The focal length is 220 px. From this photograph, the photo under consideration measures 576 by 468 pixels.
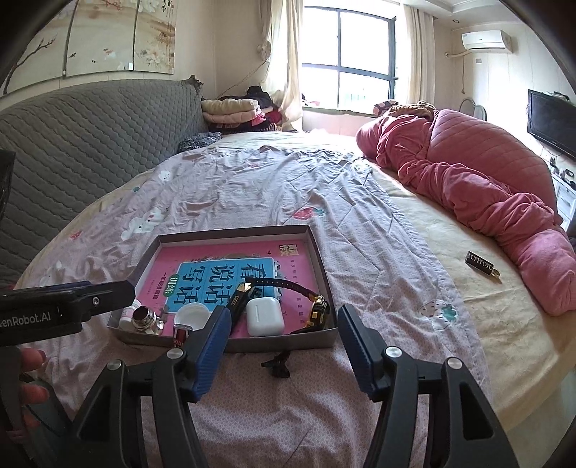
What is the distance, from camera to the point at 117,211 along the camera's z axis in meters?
0.538

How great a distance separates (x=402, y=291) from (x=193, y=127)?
5.811ft

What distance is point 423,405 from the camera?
0.171 m

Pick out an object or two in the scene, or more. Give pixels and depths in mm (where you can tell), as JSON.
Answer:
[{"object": "black keychain tag", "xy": [482, 268]}, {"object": "small black clip", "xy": [277, 365], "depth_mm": 219}, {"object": "pink quilt", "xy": [468, 169]}, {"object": "grey padded headboard", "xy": [83, 126]}]

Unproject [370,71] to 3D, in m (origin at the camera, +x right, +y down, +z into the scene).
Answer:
(1.317, -2.797, 2.365)

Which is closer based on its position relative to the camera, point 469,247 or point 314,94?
point 469,247

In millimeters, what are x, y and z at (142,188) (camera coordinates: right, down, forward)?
(-499, -224, 634)

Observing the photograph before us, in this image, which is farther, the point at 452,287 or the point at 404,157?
the point at 404,157

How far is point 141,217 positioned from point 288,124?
2.263 m

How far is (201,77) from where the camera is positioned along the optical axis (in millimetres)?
1734

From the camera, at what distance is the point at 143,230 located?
469 millimetres

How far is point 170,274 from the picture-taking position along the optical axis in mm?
345

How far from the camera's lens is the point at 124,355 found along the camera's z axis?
21.7 cm

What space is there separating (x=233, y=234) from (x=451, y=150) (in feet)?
2.761

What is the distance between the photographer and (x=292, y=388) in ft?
0.690

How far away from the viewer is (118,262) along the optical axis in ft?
1.211

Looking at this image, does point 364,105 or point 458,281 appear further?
point 364,105

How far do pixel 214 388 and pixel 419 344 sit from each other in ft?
0.860
